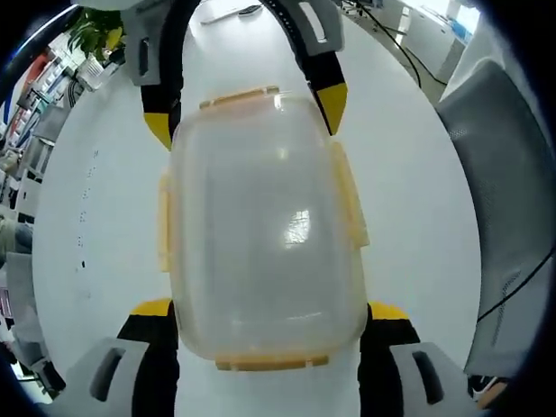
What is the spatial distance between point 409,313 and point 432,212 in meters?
0.11

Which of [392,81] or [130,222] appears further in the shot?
[392,81]

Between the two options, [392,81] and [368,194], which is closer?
[368,194]

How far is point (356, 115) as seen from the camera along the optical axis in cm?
19.4

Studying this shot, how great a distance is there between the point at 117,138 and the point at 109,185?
0.330 feet

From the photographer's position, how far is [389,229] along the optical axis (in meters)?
0.16

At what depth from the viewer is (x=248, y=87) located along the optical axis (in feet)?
0.72

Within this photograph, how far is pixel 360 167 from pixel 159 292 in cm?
24.9

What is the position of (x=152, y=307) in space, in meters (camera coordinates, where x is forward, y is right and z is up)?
(0.075, -0.067, -0.052)

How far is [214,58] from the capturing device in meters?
0.26

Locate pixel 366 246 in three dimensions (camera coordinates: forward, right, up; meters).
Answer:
(0.156, 0.080, -0.034)

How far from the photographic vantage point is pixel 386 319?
0.07 metres

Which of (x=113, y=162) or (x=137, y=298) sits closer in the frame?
(x=137, y=298)

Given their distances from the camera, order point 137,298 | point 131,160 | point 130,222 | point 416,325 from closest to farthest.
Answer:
point 416,325, point 137,298, point 130,222, point 131,160

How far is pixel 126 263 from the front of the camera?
17.2cm

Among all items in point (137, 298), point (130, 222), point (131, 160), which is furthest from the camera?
point (131, 160)

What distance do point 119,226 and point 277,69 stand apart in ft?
1.02

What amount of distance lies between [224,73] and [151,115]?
20.5 cm

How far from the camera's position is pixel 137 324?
57 mm

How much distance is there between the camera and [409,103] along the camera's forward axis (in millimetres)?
199

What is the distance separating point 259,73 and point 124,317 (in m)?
0.39

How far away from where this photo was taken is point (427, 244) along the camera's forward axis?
0.494 feet

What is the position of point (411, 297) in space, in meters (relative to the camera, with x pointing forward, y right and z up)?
(0.139, 0.134, -0.087)
